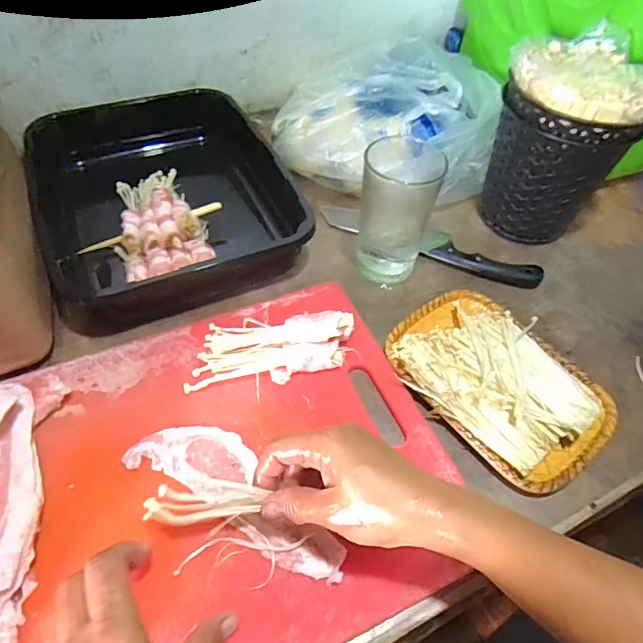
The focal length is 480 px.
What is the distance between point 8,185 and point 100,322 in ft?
0.427

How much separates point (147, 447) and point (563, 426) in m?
0.318

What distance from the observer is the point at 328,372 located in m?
0.409

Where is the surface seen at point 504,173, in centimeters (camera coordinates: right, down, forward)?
(18.6, -15.0, 47.8)

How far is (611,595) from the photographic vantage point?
24.3cm

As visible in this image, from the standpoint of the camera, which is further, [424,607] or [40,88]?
[40,88]

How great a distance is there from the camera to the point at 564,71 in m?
0.419

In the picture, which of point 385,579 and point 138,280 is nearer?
point 385,579

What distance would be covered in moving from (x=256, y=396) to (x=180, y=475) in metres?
0.083

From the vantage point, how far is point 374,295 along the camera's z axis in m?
0.481

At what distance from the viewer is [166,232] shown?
0.471 meters

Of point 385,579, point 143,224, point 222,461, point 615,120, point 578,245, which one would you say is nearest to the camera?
point 385,579

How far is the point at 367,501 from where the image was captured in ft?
0.873

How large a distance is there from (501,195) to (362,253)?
0.163m

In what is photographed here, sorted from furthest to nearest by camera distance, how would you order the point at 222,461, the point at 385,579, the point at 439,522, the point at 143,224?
1. the point at 143,224
2. the point at 222,461
3. the point at 385,579
4. the point at 439,522

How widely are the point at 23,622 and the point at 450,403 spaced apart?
32.2 cm

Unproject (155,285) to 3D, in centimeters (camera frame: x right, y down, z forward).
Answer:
(-15.3, -3.3, 44.1)

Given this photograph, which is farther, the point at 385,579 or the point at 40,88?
the point at 40,88

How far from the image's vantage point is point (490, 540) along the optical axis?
25.3 centimetres

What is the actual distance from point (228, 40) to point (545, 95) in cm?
39.1

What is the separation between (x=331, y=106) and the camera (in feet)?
1.746

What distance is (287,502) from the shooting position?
29.7cm

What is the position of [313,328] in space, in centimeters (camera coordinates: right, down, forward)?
(-0.7, 0.6, 39.4)
